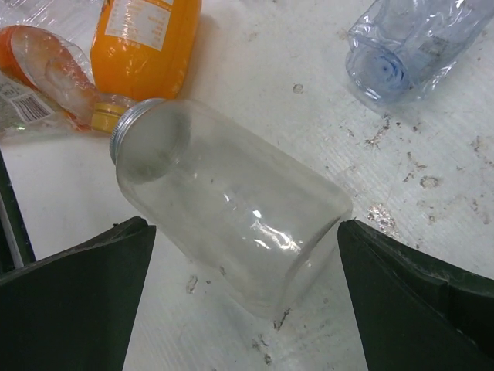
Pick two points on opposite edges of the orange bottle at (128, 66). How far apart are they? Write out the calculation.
Physical span ≈ 6.1 cm
Edges: (92, 66), (187, 66)
Apparent span = 187 − 92 = 95 px
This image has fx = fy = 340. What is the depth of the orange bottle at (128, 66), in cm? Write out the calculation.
Depth = focal length × physical span / apparent span = 340 × 6.1 / 95 = 21.8 cm
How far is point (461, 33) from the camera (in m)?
0.180
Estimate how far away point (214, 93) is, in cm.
24.3
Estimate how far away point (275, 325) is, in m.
0.191
